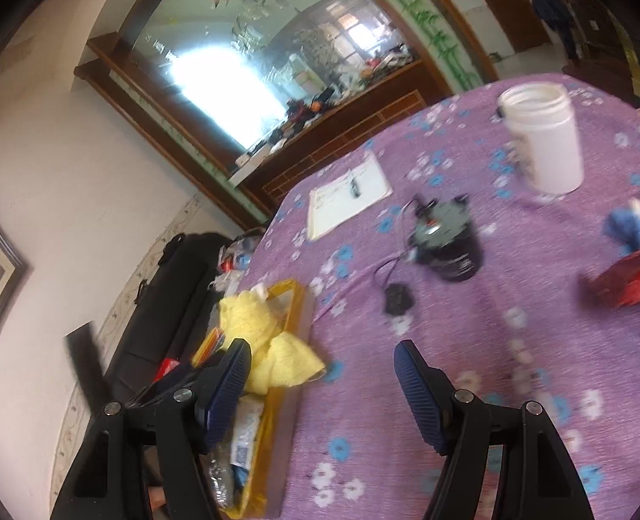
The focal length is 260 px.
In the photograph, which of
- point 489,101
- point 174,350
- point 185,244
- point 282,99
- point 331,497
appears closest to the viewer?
point 331,497

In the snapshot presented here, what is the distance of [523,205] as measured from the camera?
0.686ft

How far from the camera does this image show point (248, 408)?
0.679 feet

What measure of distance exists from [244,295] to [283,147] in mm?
1122

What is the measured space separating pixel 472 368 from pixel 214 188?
177.7 cm

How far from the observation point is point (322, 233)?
468 mm

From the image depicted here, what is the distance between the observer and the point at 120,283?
116.5 cm

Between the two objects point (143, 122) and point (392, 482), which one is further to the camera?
point (143, 122)

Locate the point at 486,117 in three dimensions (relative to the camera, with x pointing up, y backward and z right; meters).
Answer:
(0.282, -0.371, 0.320)

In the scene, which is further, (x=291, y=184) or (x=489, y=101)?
(x=291, y=184)

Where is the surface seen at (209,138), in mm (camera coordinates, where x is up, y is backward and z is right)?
(759, -1383, -681)

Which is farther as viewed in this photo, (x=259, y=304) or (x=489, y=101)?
(x=489, y=101)

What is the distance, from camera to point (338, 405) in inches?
8.74

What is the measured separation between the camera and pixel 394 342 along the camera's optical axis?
232 millimetres

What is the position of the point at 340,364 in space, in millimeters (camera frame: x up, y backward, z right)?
(-109, -256, 22)

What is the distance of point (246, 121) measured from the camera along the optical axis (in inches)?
54.52

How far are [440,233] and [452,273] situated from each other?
41mm

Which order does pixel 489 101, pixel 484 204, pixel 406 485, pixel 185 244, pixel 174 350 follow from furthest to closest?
pixel 185 244, pixel 174 350, pixel 489 101, pixel 484 204, pixel 406 485

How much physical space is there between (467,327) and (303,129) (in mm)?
1198

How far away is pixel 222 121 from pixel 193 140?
24.8 centimetres

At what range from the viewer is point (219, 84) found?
3.964ft

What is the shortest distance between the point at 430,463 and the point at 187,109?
1.853 metres

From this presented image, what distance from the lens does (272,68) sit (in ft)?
3.569
